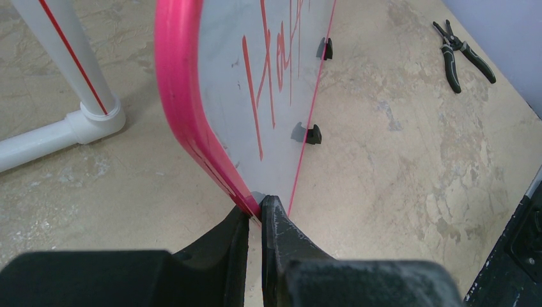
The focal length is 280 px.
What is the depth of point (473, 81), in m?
0.540
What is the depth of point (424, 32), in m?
0.538
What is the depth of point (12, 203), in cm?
25.2
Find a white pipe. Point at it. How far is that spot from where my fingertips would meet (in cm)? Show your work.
Where the fingertips would meet: at (260, 201), depth ≈ 14.8 cm
White pipe: at (44, 14), depth ≈ 14.3 cm
Forward = object depth - fingertip depth = 14.3 - 14.8 = -0.5 cm
Right of the fingertips ≈ -11.3 cm
Down from the fingertips ≈ -9.9 cm
Straight-line distance = √(forward² + right² + down²) = √((-0.5)² + (-11.3)² + (-9.9)²) = 15.0 cm
